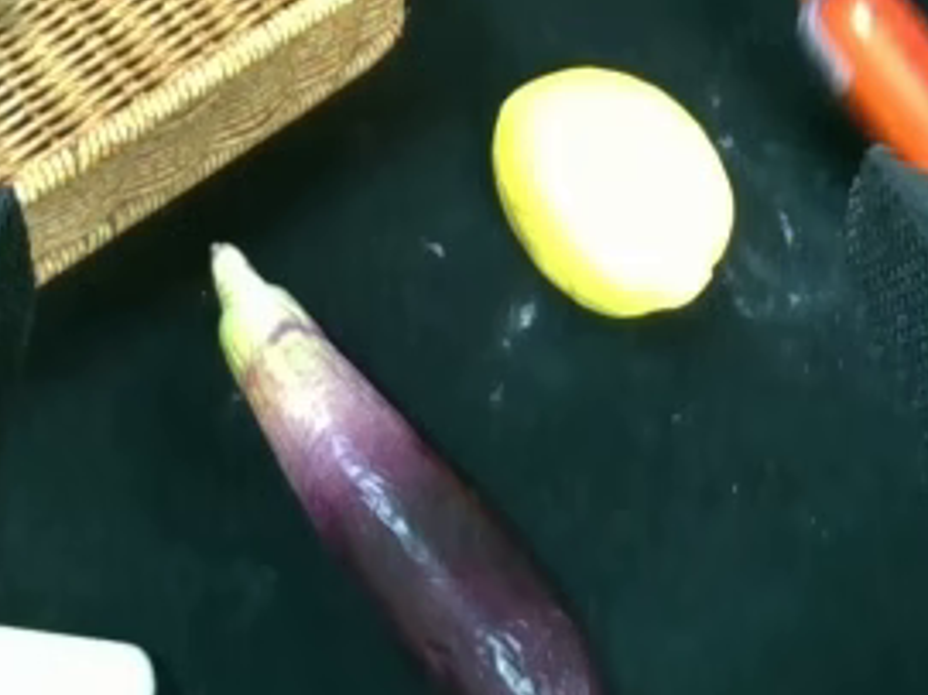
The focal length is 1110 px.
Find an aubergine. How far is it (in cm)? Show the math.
Location: (405, 522)
Edge pixels: (336, 553), (443, 466)
Apparent size = sqrt((443 - 336)^2 + (553 - 466)^2) = 138 px
True size ≈ 3.7 cm
Depth = focal length * true size / apparent size = 1110 * 3.7 / 138 = 29.8 cm
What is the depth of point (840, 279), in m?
0.378
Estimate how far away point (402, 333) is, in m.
0.351
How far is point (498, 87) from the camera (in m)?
0.386
